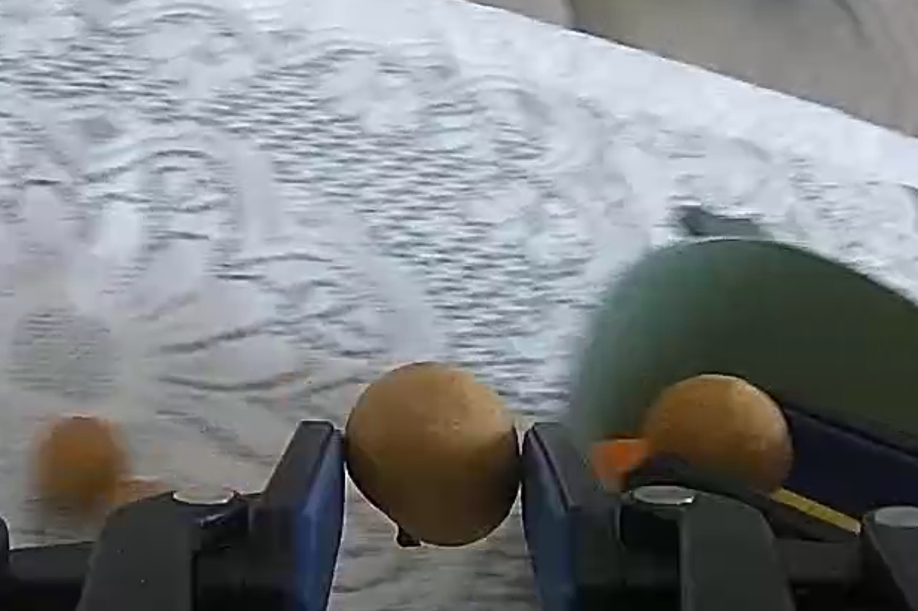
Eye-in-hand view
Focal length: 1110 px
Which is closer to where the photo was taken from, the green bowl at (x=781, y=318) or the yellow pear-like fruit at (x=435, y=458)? yellow pear-like fruit
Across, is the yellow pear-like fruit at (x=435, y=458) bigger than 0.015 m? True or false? true
